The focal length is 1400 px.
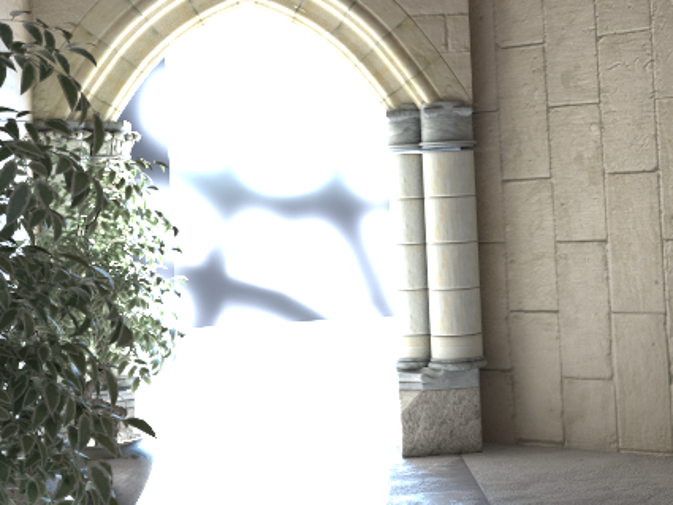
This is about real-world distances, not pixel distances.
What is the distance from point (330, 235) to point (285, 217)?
0.97 feet

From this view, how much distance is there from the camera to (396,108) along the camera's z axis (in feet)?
23.5

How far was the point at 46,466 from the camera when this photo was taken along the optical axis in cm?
264

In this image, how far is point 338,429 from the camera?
8094 mm

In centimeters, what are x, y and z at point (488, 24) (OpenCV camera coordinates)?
(78, -118, 718)

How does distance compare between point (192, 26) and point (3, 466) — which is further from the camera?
point (192, 26)

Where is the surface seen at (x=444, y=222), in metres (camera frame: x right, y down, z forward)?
(0.54, -0.15, 7.00)

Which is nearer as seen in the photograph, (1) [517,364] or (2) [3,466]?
(2) [3,466]

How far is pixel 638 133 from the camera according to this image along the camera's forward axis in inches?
259

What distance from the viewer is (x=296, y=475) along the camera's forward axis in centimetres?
675

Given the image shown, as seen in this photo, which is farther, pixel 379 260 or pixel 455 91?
pixel 379 260

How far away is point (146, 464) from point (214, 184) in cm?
308

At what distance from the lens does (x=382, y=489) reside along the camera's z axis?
20.5 ft

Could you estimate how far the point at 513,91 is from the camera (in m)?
7.09

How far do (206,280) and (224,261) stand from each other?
158mm

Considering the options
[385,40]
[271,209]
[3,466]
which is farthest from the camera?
[271,209]

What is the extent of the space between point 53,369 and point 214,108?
244 inches

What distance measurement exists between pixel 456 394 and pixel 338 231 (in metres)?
2.13

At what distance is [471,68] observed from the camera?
23.9 ft

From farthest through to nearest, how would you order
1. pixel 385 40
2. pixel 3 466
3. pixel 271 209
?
pixel 271 209, pixel 385 40, pixel 3 466

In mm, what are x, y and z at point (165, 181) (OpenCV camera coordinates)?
(-1041, -443, 8858)

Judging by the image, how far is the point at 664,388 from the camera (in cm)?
657

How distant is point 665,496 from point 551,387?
1400 millimetres
